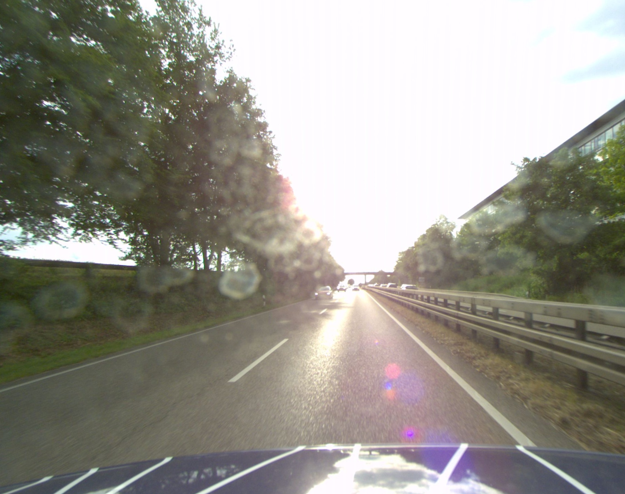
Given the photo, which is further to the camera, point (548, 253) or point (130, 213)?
point (548, 253)

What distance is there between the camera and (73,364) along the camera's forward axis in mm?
7801

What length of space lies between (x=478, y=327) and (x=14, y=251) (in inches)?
555

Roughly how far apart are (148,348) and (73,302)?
244 inches

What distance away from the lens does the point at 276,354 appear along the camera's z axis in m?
7.65

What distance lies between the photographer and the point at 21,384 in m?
6.39

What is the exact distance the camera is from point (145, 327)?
50.3ft

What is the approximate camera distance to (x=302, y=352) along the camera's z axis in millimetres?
7758

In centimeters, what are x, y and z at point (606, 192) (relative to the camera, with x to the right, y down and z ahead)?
(2049, -387, 1976)

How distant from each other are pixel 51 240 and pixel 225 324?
22.2 feet

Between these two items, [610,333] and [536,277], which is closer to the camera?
[610,333]

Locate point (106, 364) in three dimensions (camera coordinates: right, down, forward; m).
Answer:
(-4.65, 2.74, 7.75)

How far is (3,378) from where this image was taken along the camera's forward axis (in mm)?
7203

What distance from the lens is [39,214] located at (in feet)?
37.4

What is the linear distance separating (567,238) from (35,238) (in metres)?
28.8

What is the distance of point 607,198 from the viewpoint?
65.5 feet

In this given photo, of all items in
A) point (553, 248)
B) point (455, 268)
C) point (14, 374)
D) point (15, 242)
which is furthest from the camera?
point (455, 268)

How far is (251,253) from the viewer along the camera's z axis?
3349cm

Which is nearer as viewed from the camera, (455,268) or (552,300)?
(552,300)

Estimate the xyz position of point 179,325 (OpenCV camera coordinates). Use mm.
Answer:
(-6810, 4194, 17451)

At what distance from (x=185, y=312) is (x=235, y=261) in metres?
11.8

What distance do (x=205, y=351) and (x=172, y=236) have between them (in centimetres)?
1235

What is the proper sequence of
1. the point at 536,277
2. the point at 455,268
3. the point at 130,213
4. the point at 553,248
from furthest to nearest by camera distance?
the point at 455,268 → the point at 536,277 → the point at 553,248 → the point at 130,213
